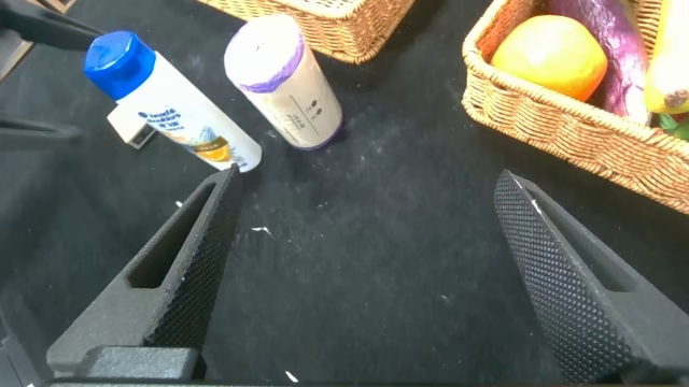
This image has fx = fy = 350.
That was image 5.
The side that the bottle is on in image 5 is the left.
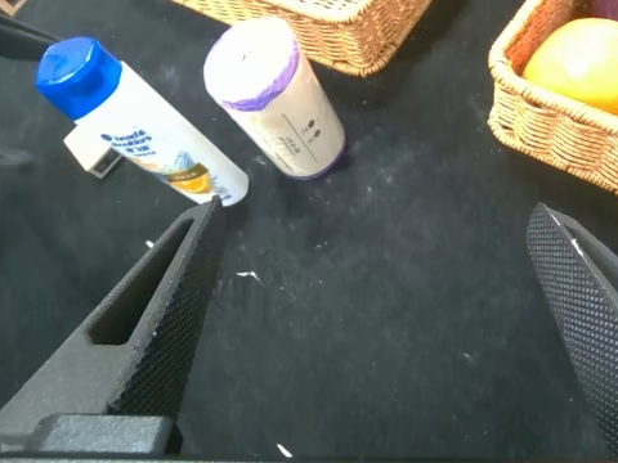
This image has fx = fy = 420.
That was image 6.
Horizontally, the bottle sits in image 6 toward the left.
